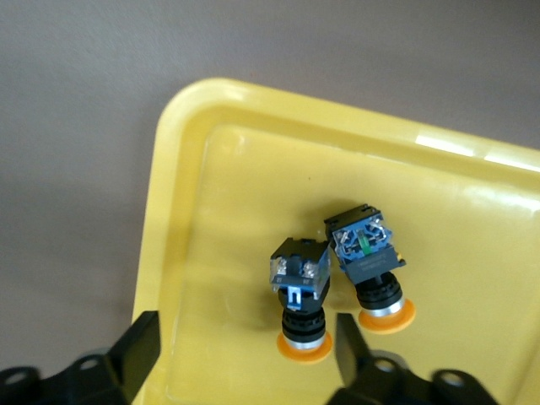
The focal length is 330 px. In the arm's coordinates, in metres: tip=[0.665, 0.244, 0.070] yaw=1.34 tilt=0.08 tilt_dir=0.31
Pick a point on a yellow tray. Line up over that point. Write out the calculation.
Yellow tray: pixel (256, 164)
Spot straight below the gripper: (251, 268)
Gap right in the image ~ 0.004 m
Gap up in the image ~ 0.074 m
Image right, in the arm's axes = (cos(yaw), sin(yaw)) = (cos(1.34), sin(1.34)) = (0.229, 0.973)
Image up, in the arm's axes = (-sin(yaw), cos(yaw)) = (-0.973, 0.229)
Move = gap right * image right + gap up * image up = 0.004 * (0.229, 0.973) + 0.074 * (-0.973, 0.229) = (-0.071, 0.021) m
Target = tip + move = (0.665, 0.244) + (-0.071, 0.021) = (0.594, 0.265) m
Length of the move = sqrt((-0.071)**2 + 0.021**2) = 0.074 m
Lined up already (within 0.02 m)? 0.074 >= 0.02, so no
